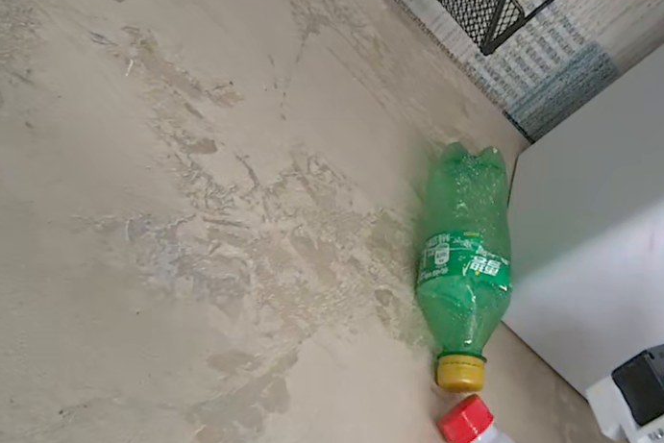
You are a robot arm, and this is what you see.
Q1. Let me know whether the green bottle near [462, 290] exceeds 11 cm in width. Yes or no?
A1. No

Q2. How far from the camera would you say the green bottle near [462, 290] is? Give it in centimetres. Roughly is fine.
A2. 41 cm

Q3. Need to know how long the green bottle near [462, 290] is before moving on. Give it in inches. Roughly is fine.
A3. 6 in

